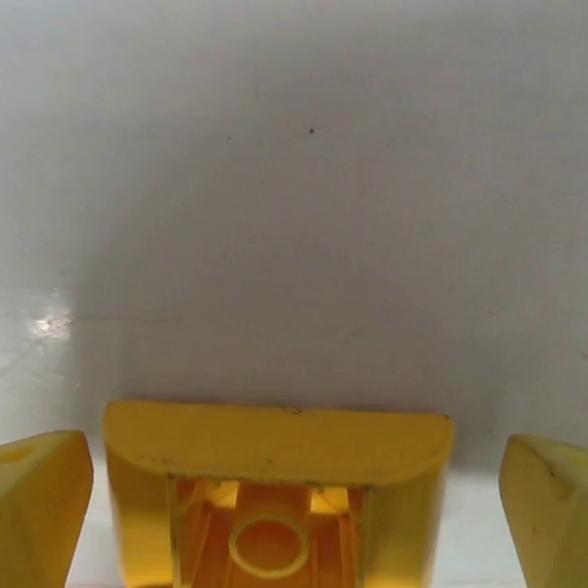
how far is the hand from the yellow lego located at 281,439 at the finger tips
0.4 in
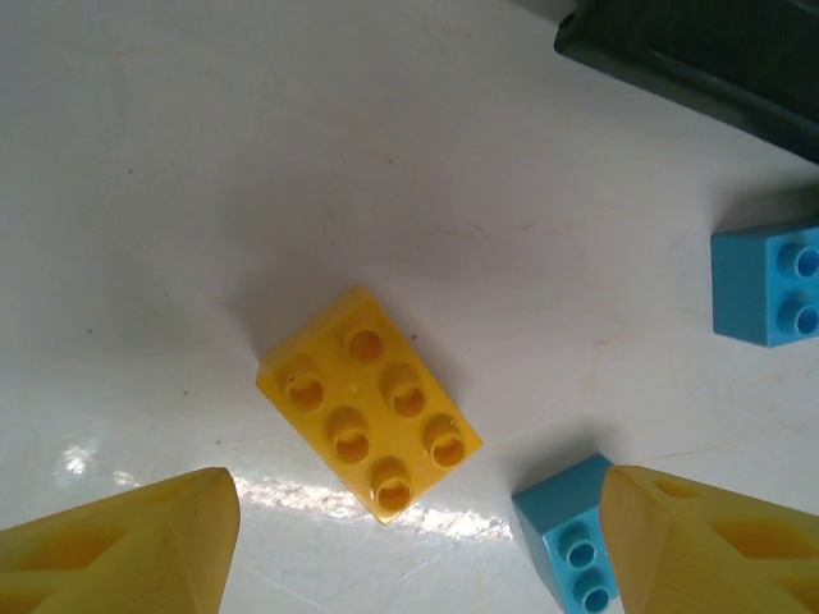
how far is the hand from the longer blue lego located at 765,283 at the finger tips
4.4 in
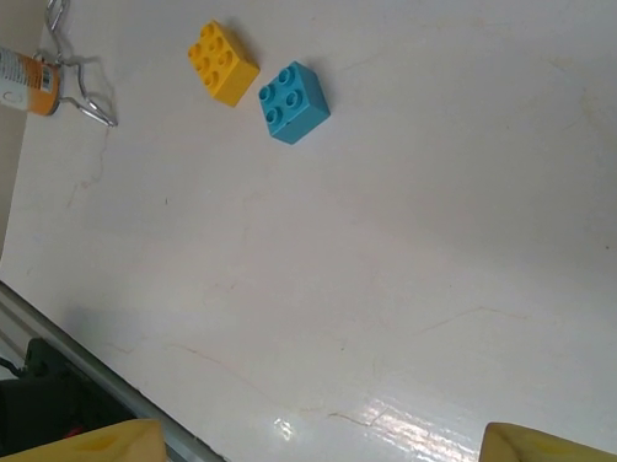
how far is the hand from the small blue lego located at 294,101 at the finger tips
8.5 in
